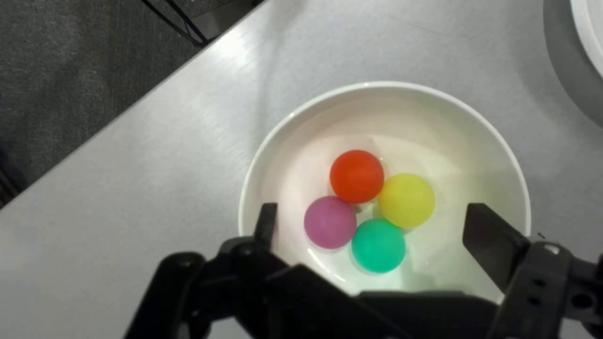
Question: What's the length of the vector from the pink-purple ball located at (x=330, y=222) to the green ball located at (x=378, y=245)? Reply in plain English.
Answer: From the pink-purple ball located at (x=330, y=222) to the green ball located at (x=378, y=245) it is 0.036 m.

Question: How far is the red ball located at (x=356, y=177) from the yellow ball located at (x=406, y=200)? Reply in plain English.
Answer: The Euclidean distance from the red ball located at (x=356, y=177) to the yellow ball located at (x=406, y=200) measures 0.038 m.

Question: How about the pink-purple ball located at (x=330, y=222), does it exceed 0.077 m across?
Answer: Nope.

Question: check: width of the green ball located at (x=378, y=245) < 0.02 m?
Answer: Nope.

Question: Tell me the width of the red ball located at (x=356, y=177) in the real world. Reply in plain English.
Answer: The real-world width of the red ball located at (x=356, y=177) is close to 0.039 m.

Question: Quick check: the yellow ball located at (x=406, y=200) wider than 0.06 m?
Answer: Nope.

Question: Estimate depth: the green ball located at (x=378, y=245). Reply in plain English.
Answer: The green ball located at (x=378, y=245) sits 0.237 m from the camera.

